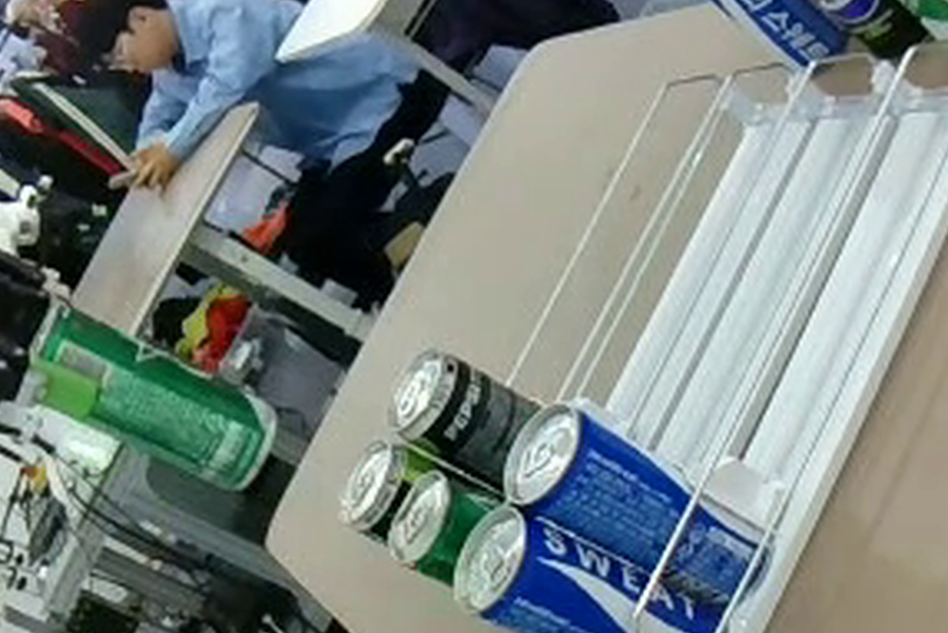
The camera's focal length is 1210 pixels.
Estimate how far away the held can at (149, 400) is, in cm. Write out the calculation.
True size ≈ 5.0 cm
Edge pixels: (129, 443), (171, 357)
Apparent size = √((171 − 129)² + (443 − 357)²) = 96 px
Depth = focal length × true size ÷ apparent size = 1210 × 5.0 ÷ 96 = 63.0 cm
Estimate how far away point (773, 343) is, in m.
0.675
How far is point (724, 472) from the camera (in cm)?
61.7
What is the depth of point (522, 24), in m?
3.018
